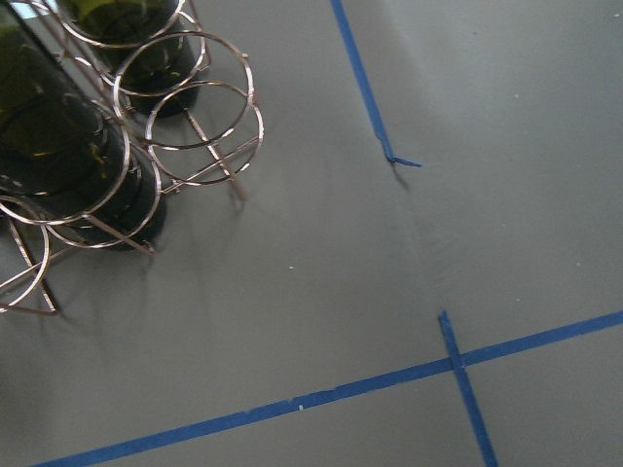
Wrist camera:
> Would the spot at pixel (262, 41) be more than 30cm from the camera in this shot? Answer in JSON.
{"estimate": true}
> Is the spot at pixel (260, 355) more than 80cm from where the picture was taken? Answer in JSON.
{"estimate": false}
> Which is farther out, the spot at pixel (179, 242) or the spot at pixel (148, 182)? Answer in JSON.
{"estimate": "spot at pixel (179, 242)"}
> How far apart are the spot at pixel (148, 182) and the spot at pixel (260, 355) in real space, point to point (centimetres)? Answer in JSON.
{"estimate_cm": 15.5}
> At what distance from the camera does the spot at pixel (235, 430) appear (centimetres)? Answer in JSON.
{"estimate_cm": 33.6}
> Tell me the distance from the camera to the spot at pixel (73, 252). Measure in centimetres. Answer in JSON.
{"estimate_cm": 37.0}
